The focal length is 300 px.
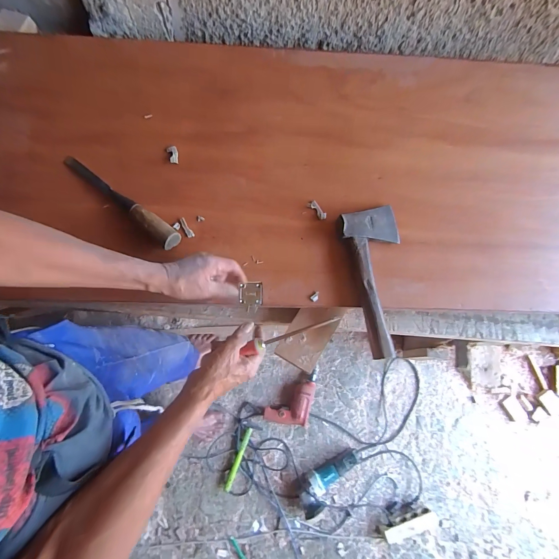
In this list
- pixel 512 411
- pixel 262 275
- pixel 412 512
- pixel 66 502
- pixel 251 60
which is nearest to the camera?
pixel 66 502

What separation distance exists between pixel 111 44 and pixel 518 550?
197.7 centimetres

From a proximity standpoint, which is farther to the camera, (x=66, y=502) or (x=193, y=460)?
(x=193, y=460)

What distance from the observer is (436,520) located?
1088mm

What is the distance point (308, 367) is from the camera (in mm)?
546

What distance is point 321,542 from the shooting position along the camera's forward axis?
105.5 cm

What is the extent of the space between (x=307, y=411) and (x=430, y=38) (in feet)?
3.96

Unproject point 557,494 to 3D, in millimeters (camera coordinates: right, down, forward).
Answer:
(1041, 805, 1128)

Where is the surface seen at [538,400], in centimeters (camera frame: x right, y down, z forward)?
(104.2, 48.6, 121.2)

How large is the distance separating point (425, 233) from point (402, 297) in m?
0.14

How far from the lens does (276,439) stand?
3.753 ft

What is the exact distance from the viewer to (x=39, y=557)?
263mm

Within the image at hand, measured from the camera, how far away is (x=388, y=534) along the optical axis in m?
1.05

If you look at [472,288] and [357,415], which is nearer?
[472,288]

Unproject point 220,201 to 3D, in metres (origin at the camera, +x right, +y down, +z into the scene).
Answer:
(-0.116, -0.152, 0.588)

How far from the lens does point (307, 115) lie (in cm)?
64.4

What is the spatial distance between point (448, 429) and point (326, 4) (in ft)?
4.73

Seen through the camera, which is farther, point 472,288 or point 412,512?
point 412,512

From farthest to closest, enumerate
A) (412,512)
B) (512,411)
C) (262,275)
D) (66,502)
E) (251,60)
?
1. (512,411)
2. (412,512)
3. (251,60)
4. (262,275)
5. (66,502)

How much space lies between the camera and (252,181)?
606 millimetres

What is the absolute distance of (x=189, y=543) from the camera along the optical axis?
1.03 m

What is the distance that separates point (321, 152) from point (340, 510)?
1.20 meters

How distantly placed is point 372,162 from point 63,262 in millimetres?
572
